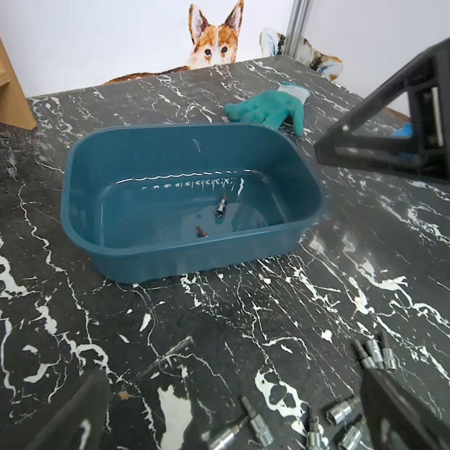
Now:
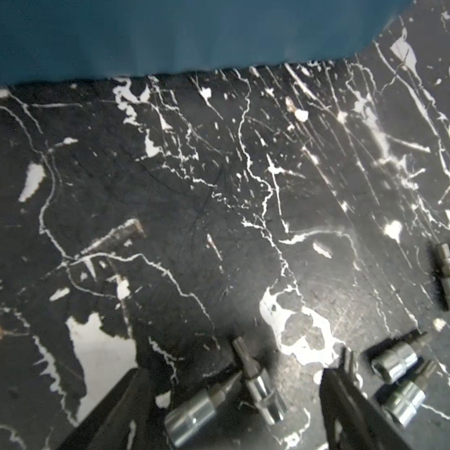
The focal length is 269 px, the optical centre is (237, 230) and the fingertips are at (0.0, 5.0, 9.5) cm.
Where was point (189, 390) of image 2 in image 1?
[219, 429]
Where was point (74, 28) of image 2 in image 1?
[175, 261]
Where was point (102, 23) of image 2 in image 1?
[185, 258]
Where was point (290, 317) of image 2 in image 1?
[273, 387]
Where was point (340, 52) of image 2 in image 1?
[282, 251]
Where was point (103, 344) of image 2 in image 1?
[175, 402]
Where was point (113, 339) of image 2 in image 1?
[179, 399]
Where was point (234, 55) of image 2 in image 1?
[233, 259]
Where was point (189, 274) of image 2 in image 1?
[217, 364]
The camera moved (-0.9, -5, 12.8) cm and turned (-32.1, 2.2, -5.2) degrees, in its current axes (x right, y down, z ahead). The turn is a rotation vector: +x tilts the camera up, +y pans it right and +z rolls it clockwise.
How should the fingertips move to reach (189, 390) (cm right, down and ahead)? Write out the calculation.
Match in image 1: (219, 429)
Lens distortion: small
Corrected for the turn = (219, 429) rotated by (32.1, -2.2, 5.2) degrees = (204, 249)
Parallax in y = 249 - 390 = -141 px
Pixels from centre = 249 - 230 = 19 px
Depth = (focal length * move down - pixels from centre * move ahead) / parallax = (269 * (-5) - 19 * 12.8) / (-141) = (-1345 - 243.2) / (-141) = -1588.2 / (-141) = 11.3 cm
Right of the camera ~ -2.0 cm
Down from the camera ~ 6.3 cm
Offset = (right, down, depth) - fingertips = (-2.0, 6.3, 11.3) - (0.0, 5.0, 9.5) = (-2.0, 1.3, 1.8) cm
Between the fingers? no
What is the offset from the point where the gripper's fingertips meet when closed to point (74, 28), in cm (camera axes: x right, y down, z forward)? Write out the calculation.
Match in image 1: (175, 261)
Lens distortion: small
Corrected for the turn = (175, 261) rotated by (32.1, -2.2, 5.2) degrees = (161, 94)
Parallax in x = 161 - 74 = 87 px
Pixels from centre = 161 - 237 = -76 px
Depth = (focal length * move right - pixels from centre * move ahead) / parallax = (269 * (-0.9) - (-76) * 12.8) / 87 = (-242.1 - (-972.8)) / 87 = 730.7 / 87 = 8.4 cm
Right of the camera ~ -5.1 cm
Down from the camera ~ -5.9 cm
Offset = (right, down, depth) - fingertips = (-5.1, -5.9, 8.4) - (0.0, 5.0, 9.5) = (-5.1, -10.9, -1.1) cm
Between the fingers? no
